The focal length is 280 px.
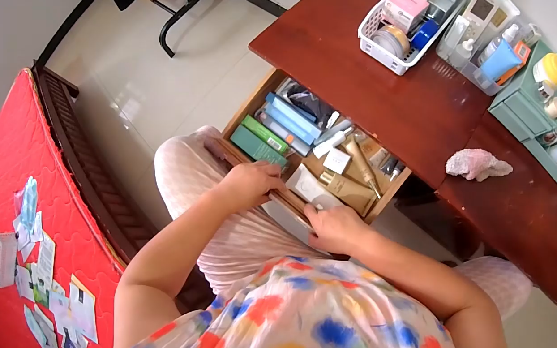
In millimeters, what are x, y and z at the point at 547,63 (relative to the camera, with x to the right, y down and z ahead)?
(446, -194, 267)

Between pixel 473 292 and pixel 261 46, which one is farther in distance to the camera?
pixel 261 46

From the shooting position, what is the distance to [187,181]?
520mm

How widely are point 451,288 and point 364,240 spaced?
0.540 ft

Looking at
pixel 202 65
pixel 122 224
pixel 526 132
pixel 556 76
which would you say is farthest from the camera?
pixel 202 65

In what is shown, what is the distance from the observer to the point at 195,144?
1.865 feet

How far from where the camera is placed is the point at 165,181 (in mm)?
524

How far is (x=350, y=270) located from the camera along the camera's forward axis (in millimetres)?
423

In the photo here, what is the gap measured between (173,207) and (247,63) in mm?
768

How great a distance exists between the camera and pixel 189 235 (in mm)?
409

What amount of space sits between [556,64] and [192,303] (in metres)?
1.021

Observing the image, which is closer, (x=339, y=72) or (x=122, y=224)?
(x=339, y=72)

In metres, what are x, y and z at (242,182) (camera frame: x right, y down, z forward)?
(-0.063, 0.014, 0.476)

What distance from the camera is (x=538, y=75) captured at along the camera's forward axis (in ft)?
0.961

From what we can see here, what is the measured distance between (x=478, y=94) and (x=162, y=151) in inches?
29.26

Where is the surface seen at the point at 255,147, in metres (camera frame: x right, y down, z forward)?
(-0.049, -0.056, 0.587)

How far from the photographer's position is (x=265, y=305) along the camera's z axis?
28.6 centimetres

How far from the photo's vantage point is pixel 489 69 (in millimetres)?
385

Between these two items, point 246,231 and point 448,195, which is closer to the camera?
point 448,195

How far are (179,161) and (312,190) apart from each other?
0.917 feet

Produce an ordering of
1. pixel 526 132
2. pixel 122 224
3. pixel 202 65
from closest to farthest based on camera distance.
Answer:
pixel 526 132, pixel 122 224, pixel 202 65

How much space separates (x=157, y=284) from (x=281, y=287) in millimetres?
216

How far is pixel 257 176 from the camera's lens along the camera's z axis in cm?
48.9
